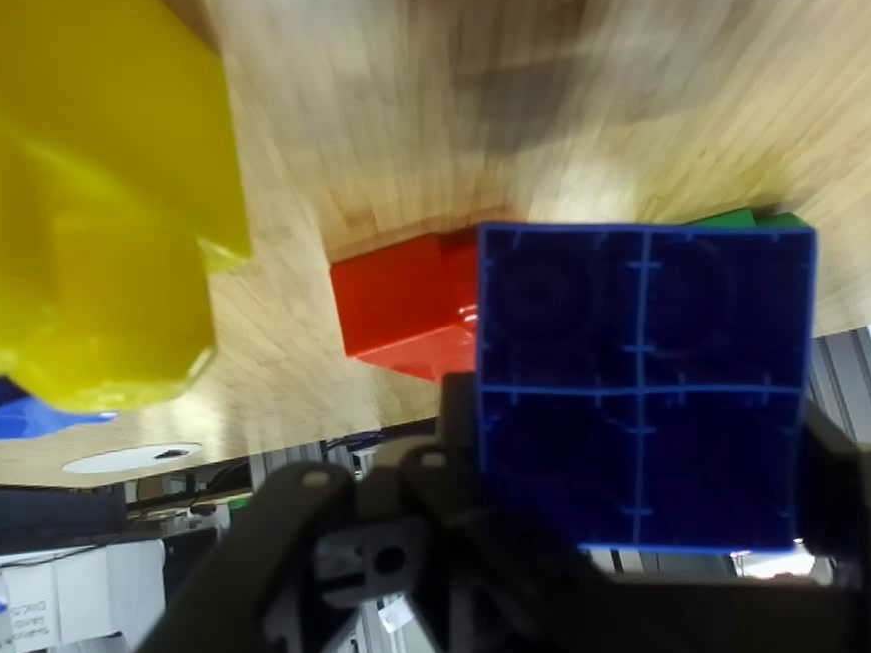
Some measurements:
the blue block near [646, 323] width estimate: 5.9 centimeters
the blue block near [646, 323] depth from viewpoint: 13.5 centimeters
